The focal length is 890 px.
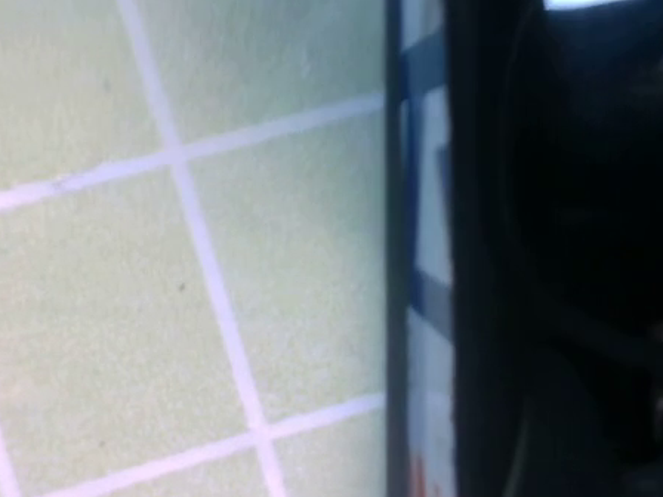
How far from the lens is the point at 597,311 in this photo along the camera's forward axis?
0.472 ft

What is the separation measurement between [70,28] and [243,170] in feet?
0.111

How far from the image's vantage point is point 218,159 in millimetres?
145

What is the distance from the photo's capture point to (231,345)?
14.7 cm

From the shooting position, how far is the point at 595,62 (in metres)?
0.139

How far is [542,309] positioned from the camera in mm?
143

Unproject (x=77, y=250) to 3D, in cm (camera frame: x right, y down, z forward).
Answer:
(-4.0, 0.0, 14.4)

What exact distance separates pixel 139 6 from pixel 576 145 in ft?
0.235

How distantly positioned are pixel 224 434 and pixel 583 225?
2.65 inches

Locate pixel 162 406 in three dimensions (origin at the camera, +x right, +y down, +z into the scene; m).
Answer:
(-0.027, 0.026, 0.147)

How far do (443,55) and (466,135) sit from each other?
13 millimetres

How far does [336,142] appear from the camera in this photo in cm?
14.7

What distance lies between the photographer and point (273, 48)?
0.145m

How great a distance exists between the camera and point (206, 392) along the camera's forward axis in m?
0.147
